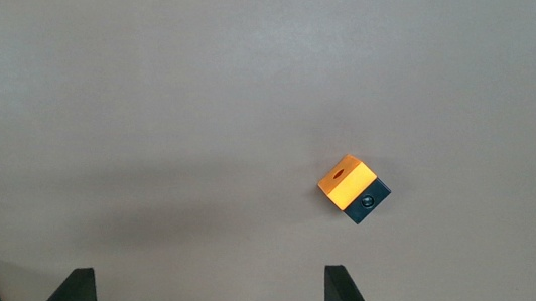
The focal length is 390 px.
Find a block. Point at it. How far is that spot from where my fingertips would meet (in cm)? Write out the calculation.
Where the fingertips would meet: pixel (210, 272), depth ≈ 16.4 cm
Block: pixel (356, 189), depth ≈ 56.8 cm
Forward = object depth - fingertip depth = 56.8 - 16.4 = 40.4 cm
Right of the fingertips ≈ 18.6 cm
Down from the fingertips ≈ 2.7 cm
Straight-line distance = √(forward² + right² + down²) = √(40.4² + 18.6² + 2.7²) = 44.6 cm
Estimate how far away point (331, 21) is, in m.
0.617
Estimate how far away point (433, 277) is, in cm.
66.1
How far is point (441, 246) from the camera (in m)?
0.655
